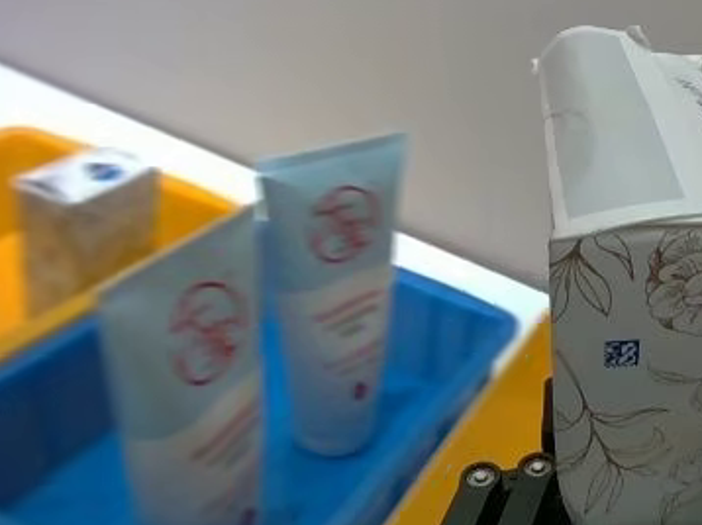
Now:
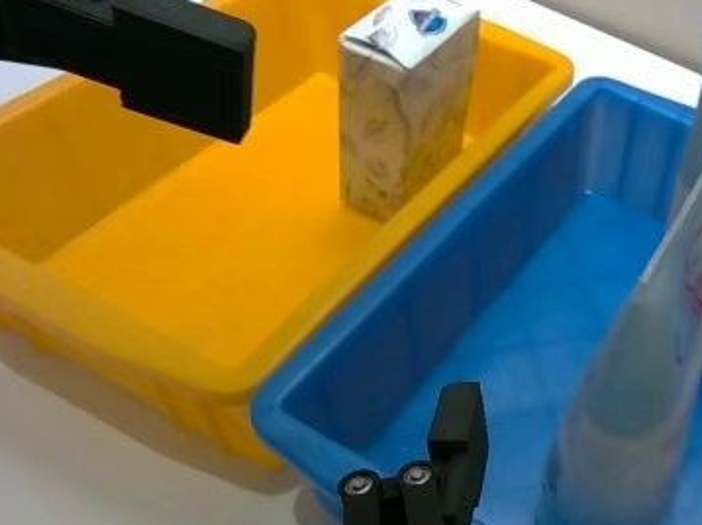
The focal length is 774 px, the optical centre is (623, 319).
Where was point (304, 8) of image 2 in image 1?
[15, 166]
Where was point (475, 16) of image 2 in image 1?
[150, 170]
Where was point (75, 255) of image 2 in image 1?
out of view
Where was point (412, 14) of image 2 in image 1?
[89, 165]
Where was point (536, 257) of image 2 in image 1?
hidden
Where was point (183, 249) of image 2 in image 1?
out of view
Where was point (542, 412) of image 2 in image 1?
hidden
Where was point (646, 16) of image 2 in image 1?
hidden
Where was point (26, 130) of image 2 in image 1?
out of view
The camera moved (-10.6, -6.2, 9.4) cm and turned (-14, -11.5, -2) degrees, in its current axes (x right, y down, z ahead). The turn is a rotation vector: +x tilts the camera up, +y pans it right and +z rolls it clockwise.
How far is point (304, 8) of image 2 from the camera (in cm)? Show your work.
Match in image 1: (15, 166)
Lens distortion: too large to triangulate
Depth ≈ 41.3 cm
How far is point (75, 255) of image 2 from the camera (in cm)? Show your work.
Match in image 1: out of view, so can't triangulate
Depth ≈ 34.4 cm
